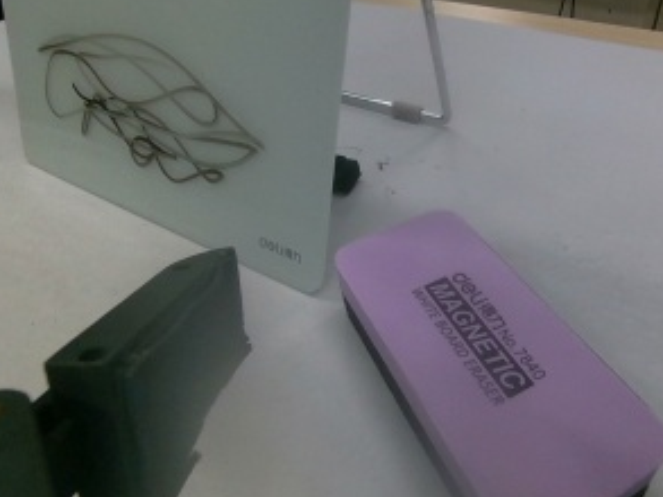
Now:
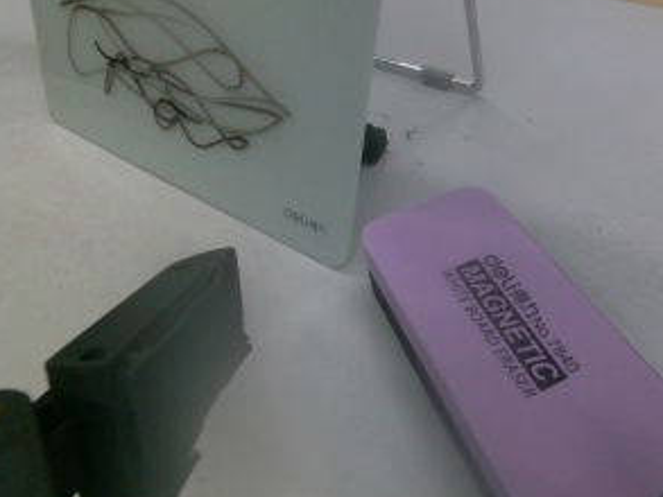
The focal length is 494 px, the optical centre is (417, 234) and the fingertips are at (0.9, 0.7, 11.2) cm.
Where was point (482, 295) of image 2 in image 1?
[451, 311]
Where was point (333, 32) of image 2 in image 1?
[302, 67]
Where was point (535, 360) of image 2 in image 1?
[503, 369]
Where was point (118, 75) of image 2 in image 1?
[96, 116]
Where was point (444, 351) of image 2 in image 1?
[415, 364]
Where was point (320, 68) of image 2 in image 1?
[290, 101]
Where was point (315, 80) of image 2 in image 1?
[286, 112]
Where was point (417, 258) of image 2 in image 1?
[388, 278]
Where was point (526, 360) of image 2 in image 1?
[494, 369]
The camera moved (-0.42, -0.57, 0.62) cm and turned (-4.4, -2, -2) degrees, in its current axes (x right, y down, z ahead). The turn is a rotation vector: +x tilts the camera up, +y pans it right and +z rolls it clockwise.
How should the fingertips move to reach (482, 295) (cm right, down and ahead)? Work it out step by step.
In image 1: (451, 311)
Lens distortion: small
With the camera's turn undone = (451, 311) rotated by (4.4, 2, 2) degrees = (466, 274)
Parallax in y = 274 − 295 = -21 px
Pixels from centre = 274 − 234 = 40 px
Depth = (focal length × move down − pixels from centre × move ahead) ÷ parallax = (494 × (-0.57) − 40 × 0.62) ÷ (-21) = (-281.58 − 24.8) ÷ (-21) = -306.38 ÷ (-21) = 14.6 cm
Right of the camera = (x − centre x) × depth ÷ focal length = (482 − 417) × 14.6 ÷ 494 = 1.9 cm
Down from the camera = (y − centre y) × depth ÷ focal length = (295 − 234) × 14.6 ÷ 494 = 1.8 cm
Offset = (right, down, depth) − fingertips = (1.9, 1.8, 14.6) − (0.9, 0.7, 11.2) = (1.0, 1.1, 3.4) cm
Between the fingers? no
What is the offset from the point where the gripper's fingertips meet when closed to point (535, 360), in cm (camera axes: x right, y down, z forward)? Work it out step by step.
In image 1: (503, 369)
Lens distortion: small
With the camera's turn undone = (503, 369) rotated by (4.4, 2, 2) degrees = (515, 333)
Parallax in y = 333 − 360 = -27 px
Pixels from centre = 333 − 234 = 99 px
Depth = (focal length × move down − pixels from centre × move ahead) ÷ parallax = (494 × (-0.57) − 99 × 0.62) ÷ (-27) = (-281.58 − 61.38) ÷ (-27) = -342.96 ÷ (-27) = 12.7 cm
Right of the camera = (x − centre x) × depth ÷ focal length = (535 − 417) × 12.7 ÷ 494 = 3.0 cm
Down from the camera = (y − centre y) × depth ÷ focal length = (360 − 234) × 12.7 ÷ 494 = 3.2 cm
Offset = (right, down, depth) − fingertips = (3.0, 3.2, 12.7) − (0.9, 0.7, 11.2) = (2.1, 2.5, 1.5) cm
Between the fingers? no
